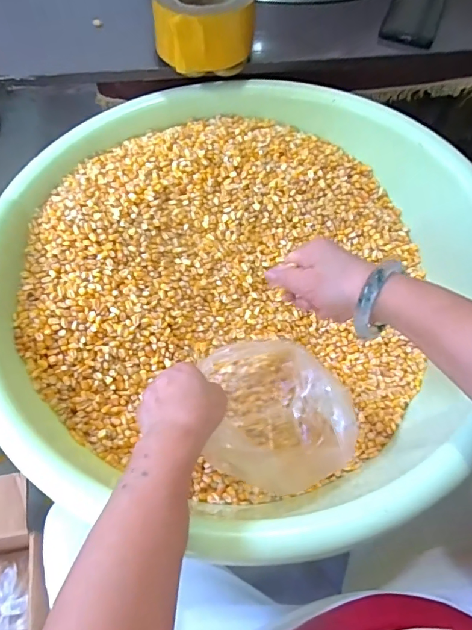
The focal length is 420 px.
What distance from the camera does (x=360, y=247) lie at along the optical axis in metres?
0.594

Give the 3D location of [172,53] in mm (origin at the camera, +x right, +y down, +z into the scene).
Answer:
(-78, -317, 540)

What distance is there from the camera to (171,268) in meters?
0.530

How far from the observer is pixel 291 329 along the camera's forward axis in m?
0.572

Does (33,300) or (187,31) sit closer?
(33,300)

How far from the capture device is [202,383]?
0.391 m

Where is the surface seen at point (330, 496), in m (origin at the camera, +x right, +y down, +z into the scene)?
(0.107, 0.205, 0.461)

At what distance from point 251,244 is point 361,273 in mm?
246

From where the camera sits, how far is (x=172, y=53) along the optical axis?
1.773 feet

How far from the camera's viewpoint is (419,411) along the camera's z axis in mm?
487

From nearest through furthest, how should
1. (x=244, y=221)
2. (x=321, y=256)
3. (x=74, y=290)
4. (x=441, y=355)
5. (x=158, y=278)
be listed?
(x=441, y=355) → (x=321, y=256) → (x=74, y=290) → (x=158, y=278) → (x=244, y=221)

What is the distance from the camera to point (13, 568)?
571mm

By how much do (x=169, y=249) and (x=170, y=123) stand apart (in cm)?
19.4

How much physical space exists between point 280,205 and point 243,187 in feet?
0.183

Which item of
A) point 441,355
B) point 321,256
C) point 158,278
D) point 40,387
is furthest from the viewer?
point 158,278

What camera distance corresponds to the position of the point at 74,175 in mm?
535

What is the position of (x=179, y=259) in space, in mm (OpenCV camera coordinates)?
(-72, -69, 537)

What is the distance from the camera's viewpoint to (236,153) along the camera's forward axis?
1.899 feet

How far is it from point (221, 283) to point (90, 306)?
0.551 feet

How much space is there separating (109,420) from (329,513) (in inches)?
9.78

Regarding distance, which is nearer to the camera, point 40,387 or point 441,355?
point 441,355

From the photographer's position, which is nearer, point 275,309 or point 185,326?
point 185,326
